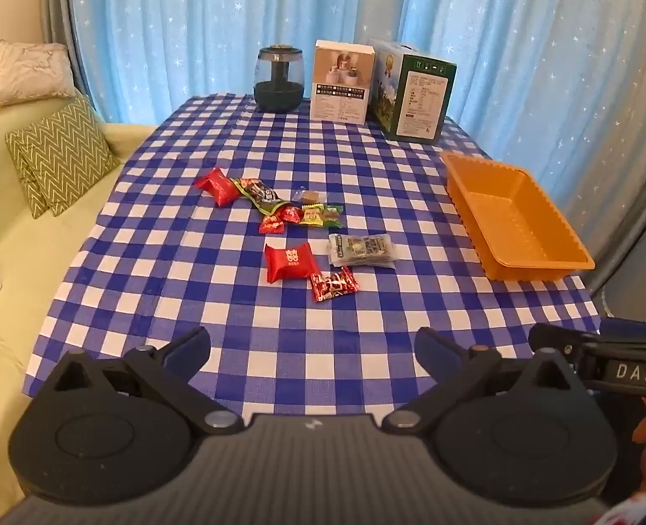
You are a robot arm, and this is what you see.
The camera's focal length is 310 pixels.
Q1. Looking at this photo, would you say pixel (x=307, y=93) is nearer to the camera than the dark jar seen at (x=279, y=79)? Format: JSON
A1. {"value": false}

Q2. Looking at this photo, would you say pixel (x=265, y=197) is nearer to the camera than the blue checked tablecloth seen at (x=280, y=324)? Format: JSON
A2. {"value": false}

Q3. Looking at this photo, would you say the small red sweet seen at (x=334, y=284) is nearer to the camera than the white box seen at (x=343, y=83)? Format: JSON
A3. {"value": true}

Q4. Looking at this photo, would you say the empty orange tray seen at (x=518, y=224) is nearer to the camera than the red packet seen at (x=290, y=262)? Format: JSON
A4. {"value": false}

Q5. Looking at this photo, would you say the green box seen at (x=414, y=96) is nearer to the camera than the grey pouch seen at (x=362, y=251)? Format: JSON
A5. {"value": false}

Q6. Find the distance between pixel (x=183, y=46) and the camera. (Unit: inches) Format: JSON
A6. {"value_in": 33.2}

